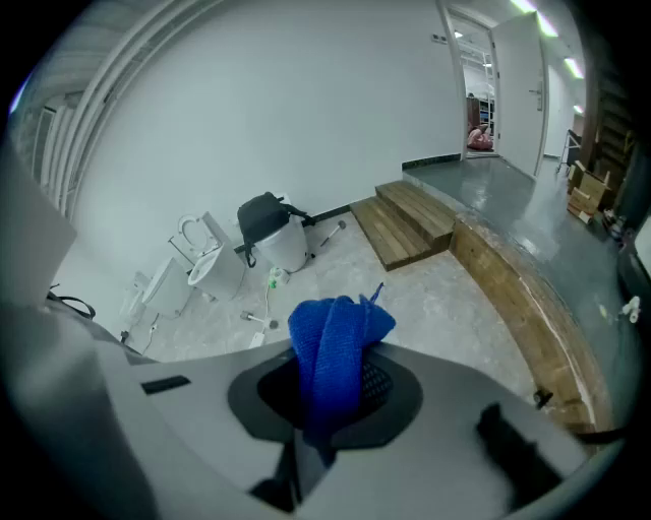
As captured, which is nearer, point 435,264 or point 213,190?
point 435,264

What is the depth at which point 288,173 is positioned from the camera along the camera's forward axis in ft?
4.700

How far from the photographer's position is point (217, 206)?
1543 mm

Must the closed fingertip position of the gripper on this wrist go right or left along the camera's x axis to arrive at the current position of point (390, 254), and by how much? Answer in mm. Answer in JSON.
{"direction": "right", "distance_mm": 463}

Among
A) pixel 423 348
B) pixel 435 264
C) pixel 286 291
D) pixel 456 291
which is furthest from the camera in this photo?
pixel 286 291

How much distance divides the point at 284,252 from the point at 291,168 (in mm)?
920

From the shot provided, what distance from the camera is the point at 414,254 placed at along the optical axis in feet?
3.372

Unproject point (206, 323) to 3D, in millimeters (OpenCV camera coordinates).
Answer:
(-1203, 625, 1211)

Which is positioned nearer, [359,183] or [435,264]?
[435,264]

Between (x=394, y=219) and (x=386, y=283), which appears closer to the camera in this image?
(x=386, y=283)

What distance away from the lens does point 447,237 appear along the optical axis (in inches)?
37.07

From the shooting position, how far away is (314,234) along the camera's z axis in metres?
1.688

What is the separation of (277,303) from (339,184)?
4.438ft

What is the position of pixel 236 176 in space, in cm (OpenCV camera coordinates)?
(-98.6, -90.2, 136.7)

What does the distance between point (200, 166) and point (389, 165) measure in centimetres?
205.4

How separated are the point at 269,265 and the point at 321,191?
39.00 inches

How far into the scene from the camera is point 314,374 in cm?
7.5

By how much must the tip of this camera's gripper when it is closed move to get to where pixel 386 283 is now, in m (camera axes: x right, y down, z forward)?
(0.410, 0.113, 0.928)

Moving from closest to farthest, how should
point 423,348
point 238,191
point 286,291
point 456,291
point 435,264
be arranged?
point 423,348, point 456,291, point 435,264, point 286,291, point 238,191

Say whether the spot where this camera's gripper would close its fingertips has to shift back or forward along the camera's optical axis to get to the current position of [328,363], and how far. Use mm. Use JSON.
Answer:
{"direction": "back", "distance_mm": 31}

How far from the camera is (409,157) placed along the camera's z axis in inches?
54.79

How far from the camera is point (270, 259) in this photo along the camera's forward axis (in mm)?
1211

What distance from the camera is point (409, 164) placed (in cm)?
144.7

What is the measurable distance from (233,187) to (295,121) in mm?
947

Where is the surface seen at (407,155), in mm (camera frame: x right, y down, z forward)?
(861, -1149, 1377)

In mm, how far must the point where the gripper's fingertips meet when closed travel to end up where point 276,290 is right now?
1251

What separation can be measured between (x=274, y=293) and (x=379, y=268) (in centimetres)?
89.2
